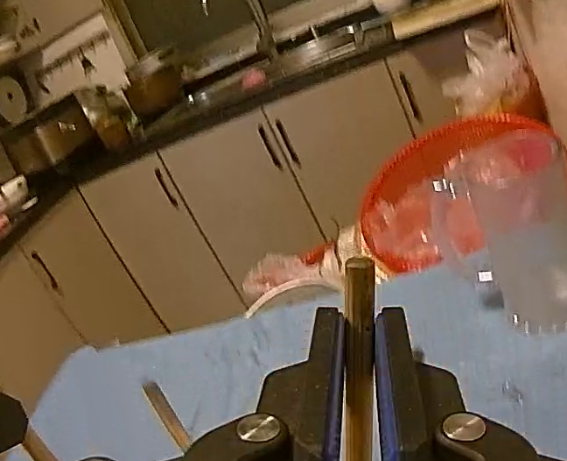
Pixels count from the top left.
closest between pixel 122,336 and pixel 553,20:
pixel 553,20
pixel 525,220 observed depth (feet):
1.2
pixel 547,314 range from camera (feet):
1.3
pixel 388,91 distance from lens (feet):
4.5
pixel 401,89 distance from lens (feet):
4.5
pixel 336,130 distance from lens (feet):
4.8
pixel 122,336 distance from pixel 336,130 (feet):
3.2
